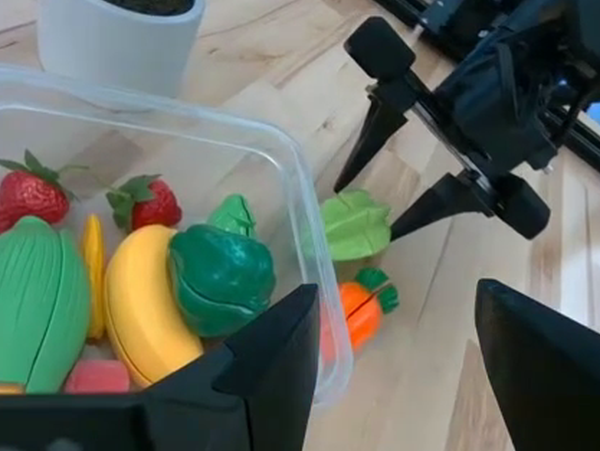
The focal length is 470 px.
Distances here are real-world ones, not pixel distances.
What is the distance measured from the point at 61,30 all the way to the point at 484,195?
288mm

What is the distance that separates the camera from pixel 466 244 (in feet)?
1.346

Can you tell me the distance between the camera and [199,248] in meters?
0.228

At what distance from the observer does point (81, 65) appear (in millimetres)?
307

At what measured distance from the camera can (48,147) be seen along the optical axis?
9.82 inches

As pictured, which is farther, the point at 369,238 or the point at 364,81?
the point at 364,81

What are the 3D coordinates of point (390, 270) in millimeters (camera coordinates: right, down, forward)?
(70, 34, 351)

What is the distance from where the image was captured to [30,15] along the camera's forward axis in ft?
1.153

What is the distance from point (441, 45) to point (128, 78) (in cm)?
48.5

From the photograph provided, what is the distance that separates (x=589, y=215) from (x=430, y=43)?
319mm

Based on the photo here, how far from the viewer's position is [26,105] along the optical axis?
0.763 ft

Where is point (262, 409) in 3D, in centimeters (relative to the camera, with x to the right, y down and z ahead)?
(-0.5, 2.5, 6.4)

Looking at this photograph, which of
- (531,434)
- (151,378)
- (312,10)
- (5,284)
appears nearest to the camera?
(531,434)

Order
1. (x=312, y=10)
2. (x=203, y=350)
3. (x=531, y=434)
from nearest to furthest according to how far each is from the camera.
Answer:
(x=531, y=434)
(x=203, y=350)
(x=312, y=10)

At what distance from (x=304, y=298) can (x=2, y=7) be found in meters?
0.362

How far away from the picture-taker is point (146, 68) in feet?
1.026

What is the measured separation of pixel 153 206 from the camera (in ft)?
0.866

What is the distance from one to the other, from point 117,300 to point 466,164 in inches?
9.24

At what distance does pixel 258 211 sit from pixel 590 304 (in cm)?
35.0

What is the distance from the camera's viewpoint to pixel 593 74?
239mm

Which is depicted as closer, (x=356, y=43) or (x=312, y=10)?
(x=356, y=43)

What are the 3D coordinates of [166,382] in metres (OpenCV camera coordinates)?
(-0.018, 0.021, 0.065)

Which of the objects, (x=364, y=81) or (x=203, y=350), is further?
(x=364, y=81)
